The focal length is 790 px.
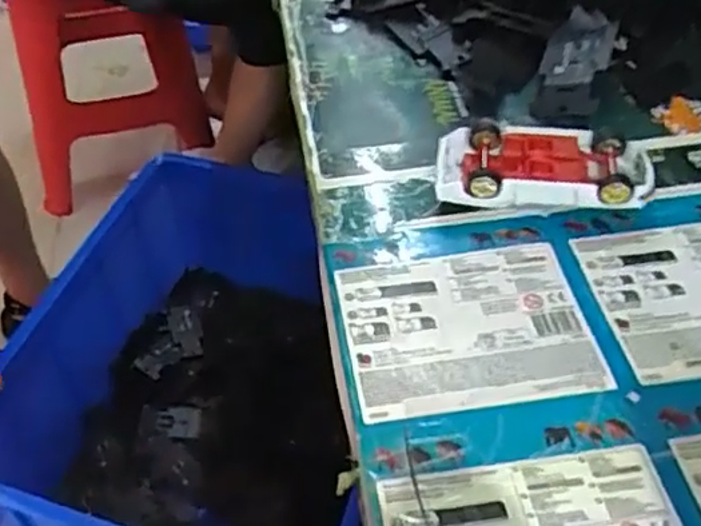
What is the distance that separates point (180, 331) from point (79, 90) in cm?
83.1

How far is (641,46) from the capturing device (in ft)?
2.021

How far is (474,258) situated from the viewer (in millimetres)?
485

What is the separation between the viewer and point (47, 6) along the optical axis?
1.226 m

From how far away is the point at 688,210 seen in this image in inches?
20.16

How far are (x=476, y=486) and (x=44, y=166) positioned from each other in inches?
49.67

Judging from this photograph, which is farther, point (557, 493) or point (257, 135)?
point (257, 135)

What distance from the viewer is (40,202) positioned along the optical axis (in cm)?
146.2

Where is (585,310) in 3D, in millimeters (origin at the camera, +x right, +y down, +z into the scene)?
(134, 27, 457)

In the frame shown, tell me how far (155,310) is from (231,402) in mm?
204

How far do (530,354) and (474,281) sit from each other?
6.1 centimetres

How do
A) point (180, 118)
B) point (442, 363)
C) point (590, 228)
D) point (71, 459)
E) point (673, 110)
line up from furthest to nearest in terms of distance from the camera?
point (180, 118) → point (71, 459) → point (673, 110) → point (590, 228) → point (442, 363)

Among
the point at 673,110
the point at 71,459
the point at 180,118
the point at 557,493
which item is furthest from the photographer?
the point at 180,118

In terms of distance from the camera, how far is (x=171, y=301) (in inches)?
50.49

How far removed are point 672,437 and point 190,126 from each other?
4.141 feet

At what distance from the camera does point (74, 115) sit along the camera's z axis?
1.395 metres

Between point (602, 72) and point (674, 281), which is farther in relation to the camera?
point (602, 72)

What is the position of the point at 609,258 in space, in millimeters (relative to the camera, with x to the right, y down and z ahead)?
(156, -3, 484)

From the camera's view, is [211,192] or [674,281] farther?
[211,192]

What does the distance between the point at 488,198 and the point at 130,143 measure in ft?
3.733

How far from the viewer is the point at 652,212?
51.0 centimetres

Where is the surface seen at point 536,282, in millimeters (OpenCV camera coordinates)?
(109, 11, 469)

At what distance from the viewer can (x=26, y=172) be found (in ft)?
4.680
